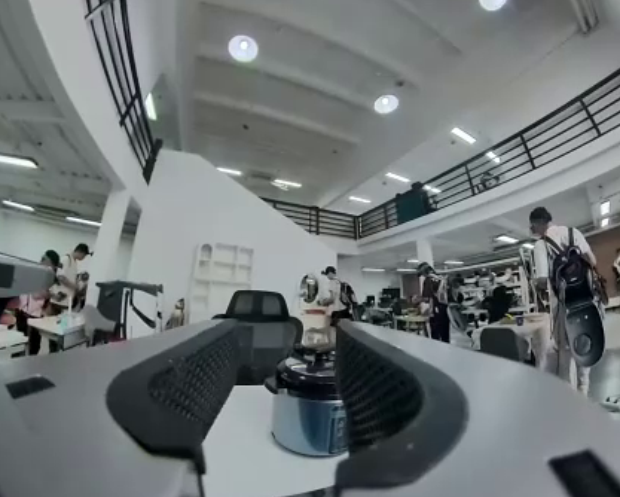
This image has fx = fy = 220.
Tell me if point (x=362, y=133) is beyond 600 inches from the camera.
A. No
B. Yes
A.
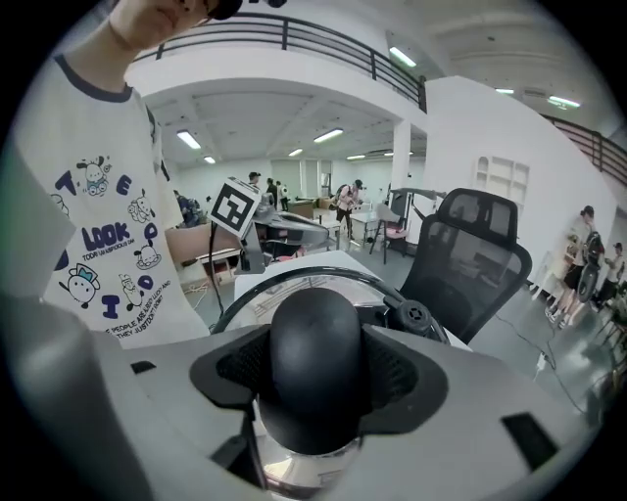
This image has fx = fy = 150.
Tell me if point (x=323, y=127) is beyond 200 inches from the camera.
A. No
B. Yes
A.
